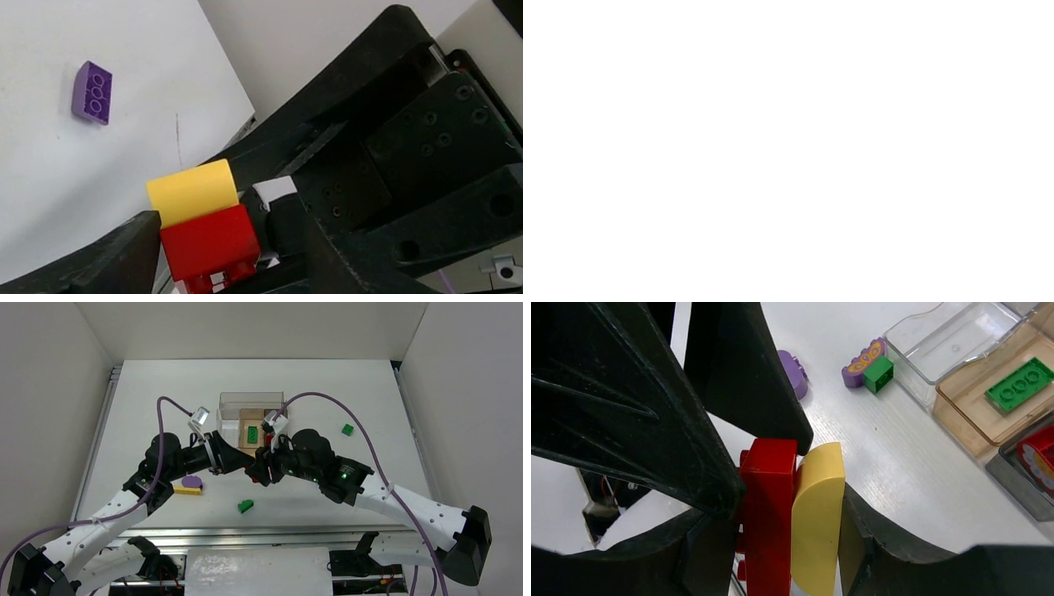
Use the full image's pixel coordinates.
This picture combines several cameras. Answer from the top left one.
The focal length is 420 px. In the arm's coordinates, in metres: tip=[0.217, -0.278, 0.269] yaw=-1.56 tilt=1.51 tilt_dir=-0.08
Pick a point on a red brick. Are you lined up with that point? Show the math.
Red brick: pixel (210, 243)
Going straight down, the gripper lands at: (230, 224)
Gap right in the image ≈ -0.005 m
Gap up in the image ≈ -0.009 m
Image right, in the arm's axes = (cos(yaw), sin(yaw)) = (cos(-1.56), sin(-1.56)) = (0.011, -1.000)
Image up, in the arm's axes = (-sin(yaw), cos(yaw)) = (1.000, 0.011)
Move = gap right × image right + gap up × image up = -0.005 × (0.011, -1.000) + (-0.009) × (1.000, 0.011) = (-0.009, 0.005) m
Goal = tip + move = (0.217, -0.278) + (-0.009, 0.005) = (0.208, -0.273) m
Length of the move = √((-0.009)² + 0.005²) = 0.010 m
Lined up (within 0.02 m)? 0.010 < 0.02, so yes
